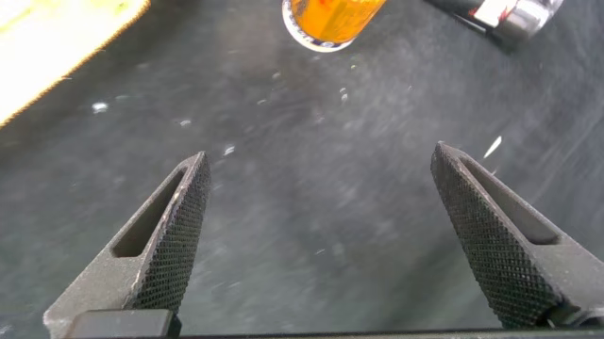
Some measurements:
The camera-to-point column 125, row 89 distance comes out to 8.2 inches.
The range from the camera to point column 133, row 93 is 8.3 inches.
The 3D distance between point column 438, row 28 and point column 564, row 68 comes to 5.5 inches.
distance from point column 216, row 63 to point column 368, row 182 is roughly 5.7 inches
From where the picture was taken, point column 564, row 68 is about 11.4 inches away.
